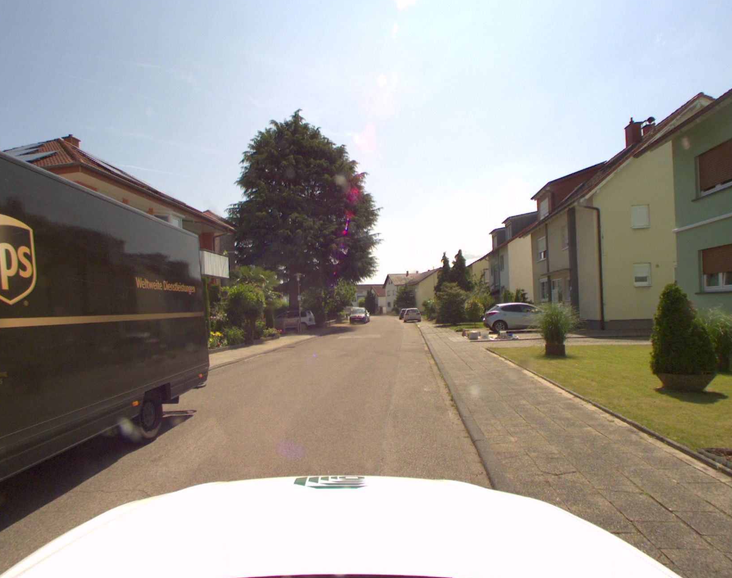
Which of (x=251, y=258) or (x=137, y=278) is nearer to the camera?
(x=137, y=278)

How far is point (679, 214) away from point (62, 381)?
17.0 meters

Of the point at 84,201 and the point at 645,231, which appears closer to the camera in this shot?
the point at 84,201

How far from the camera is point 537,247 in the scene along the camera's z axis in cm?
3126

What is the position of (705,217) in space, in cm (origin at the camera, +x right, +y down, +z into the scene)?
(959, -196, 1353)

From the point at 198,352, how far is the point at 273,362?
6956 millimetres

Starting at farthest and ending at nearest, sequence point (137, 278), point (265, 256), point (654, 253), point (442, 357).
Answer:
point (265, 256), point (654, 253), point (442, 357), point (137, 278)

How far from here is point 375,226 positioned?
36112 millimetres

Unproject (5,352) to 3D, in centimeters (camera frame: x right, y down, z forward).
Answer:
(-263, 45, 288)

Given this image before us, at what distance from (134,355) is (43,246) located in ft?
5.17

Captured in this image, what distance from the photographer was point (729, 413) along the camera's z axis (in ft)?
18.9

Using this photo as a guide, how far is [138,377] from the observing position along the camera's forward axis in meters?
4.62

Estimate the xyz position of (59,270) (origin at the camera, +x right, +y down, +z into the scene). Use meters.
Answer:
(-2.67, -0.16, 3.52)

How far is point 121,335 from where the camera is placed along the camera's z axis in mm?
4337

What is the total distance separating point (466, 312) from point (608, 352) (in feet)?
53.0

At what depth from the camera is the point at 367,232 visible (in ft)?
126

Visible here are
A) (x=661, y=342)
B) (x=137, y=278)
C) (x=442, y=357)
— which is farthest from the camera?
(x=442, y=357)

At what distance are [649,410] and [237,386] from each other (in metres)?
7.08

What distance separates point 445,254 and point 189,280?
47323mm

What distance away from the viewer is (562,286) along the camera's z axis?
2558 centimetres

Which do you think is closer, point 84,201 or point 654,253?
point 84,201

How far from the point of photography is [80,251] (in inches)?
154

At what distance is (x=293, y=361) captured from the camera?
13.1m
